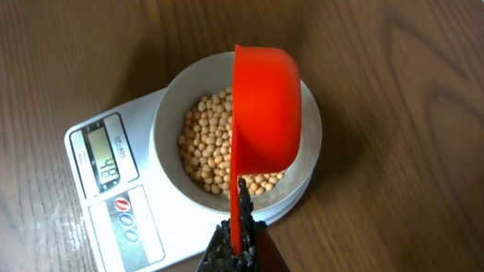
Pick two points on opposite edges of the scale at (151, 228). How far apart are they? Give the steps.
Physical span ≈ 15.2 cm
Edge pixels: (108, 110), (171, 263)
Span in pixels = √((171 − 108)² + (263 − 110)²) = 165 px
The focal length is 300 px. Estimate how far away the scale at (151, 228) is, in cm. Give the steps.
Depth = focal length × physical span / span in pixels = 300 × 15.2 / 165 = 27.6 cm
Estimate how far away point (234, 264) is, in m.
0.07
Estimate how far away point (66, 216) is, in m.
0.29
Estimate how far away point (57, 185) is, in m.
0.29
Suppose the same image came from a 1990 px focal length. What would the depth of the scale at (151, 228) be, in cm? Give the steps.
Depth = focal length × physical span / span in pixels = 1990 × 15.2 / 165 = 183.3 cm
